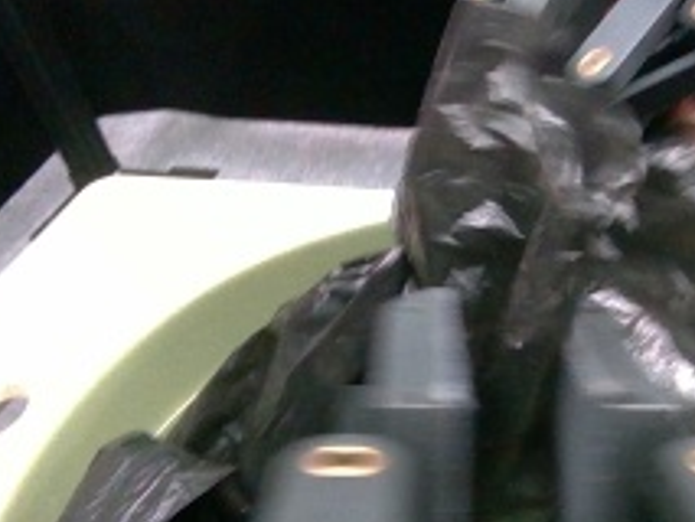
How far off is the spot at (194, 27) from the bag @ (523, 285)? I need it in cm. A rough figure will do. Answer: Approximately 156 cm.
Range to the spot at (1, 415)? I need it in cm. A rough figure will do. Answer: Approximately 47 cm.
Where along the depth axis is the spot at (164, 34), counting from the camera? I need it in cm. A rough figure will do. Answer: Approximately 158 cm.
What's the range from the camera to the bag @ (523, 285)? I need it in cm. A rough figure will do. Answer: Approximately 10 cm.
Find the distance between the spot at (507, 252) and the camera. I need it in cm. A rough figure will do. Answer: Approximately 10 cm.
How far into the scene is the spot at (523, 409), counting from the camera? I need it in cm. A rough figure will do. Answer: Approximately 10 cm.
